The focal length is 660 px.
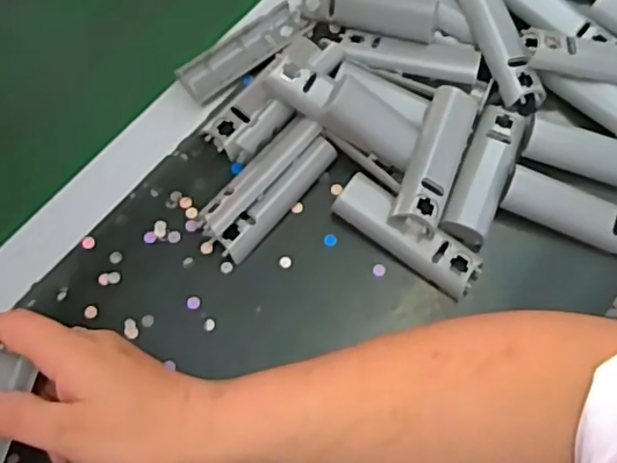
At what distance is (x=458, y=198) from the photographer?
1.430 ft

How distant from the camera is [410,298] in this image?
43.6 centimetres

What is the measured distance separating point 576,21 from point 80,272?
0.404 m

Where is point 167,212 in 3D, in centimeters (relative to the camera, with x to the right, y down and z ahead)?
(-9.7, -1.3, 45.4)

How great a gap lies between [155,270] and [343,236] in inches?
5.07

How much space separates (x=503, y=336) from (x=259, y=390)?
0.434 ft

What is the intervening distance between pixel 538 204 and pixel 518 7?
0.541 feet

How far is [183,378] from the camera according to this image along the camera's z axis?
35.2 cm

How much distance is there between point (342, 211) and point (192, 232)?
10.3cm

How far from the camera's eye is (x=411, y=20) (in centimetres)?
46.8

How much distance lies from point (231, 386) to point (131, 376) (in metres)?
0.053

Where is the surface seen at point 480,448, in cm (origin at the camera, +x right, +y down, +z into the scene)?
(8.9, 11.2, 33.6)

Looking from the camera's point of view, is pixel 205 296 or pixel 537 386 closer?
pixel 537 386

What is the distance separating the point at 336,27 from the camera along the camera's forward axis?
51.3cm

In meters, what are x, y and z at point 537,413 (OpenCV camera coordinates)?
(0.116, 0.092, 0.330)

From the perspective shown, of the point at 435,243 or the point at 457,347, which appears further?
the point at 435,243

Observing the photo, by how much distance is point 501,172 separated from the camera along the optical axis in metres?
0.450

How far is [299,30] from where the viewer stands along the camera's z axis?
1.660 feet

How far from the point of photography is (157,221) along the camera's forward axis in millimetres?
452

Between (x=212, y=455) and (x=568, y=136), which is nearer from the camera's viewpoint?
(x=212, y=455)

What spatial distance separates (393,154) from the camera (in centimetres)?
43.7
